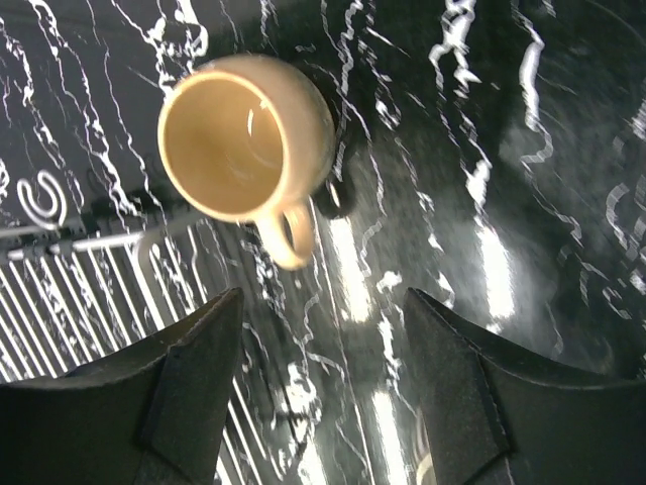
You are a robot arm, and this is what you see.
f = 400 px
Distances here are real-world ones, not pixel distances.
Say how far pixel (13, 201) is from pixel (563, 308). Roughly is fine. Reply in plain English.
Pixel (13, 201) and pixel (563, 308) are 55 cm apart.
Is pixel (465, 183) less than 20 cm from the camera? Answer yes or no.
no
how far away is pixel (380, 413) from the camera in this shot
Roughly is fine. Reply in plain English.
Relative to the camera, pixel (380, 413) sits at a depth of 37 cm.
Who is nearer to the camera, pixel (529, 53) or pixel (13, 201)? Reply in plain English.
Checking pixel (529, 53) against pixel (13, 201), the one with less depth is pixel (529, 53).
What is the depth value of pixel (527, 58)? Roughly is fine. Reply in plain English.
By my estimate, pixel (527, 58) is 24 cm from the camera.
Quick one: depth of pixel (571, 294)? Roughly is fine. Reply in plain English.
The camera is separated from pixel (571, 294) by 28 cm.
